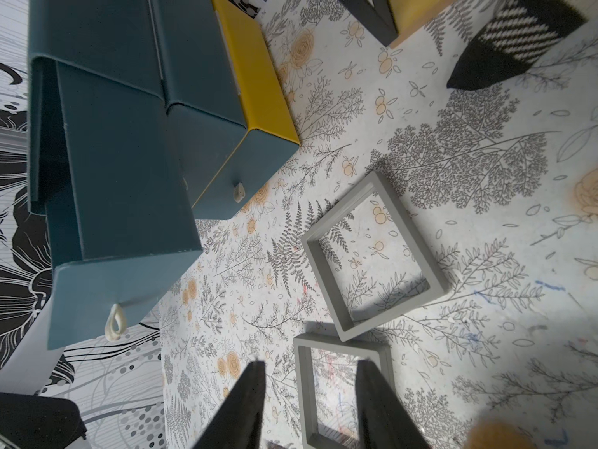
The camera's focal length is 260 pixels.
> Can you tell how far point (441, 22) is from the camera?
~20.6 centimeters
> How far from the camera would you say point (482, 334) is?
~18.2 centimeters
> ok so point (484, 143) and point (149, 44), which one is further away from the camera in this shot
point (149, 44)
> From the camera, how far is point (394, 45)?
~23.1 centimeters
> What's the depth of point (393, 75) in this frame?
~23.5 centimeters
> Estimate the distance from the camera to point (359, 120).
~26.0 centimeters
> How long would a straight line from point (359, 120) to point (482, 334) be?
~20.1 centimeters
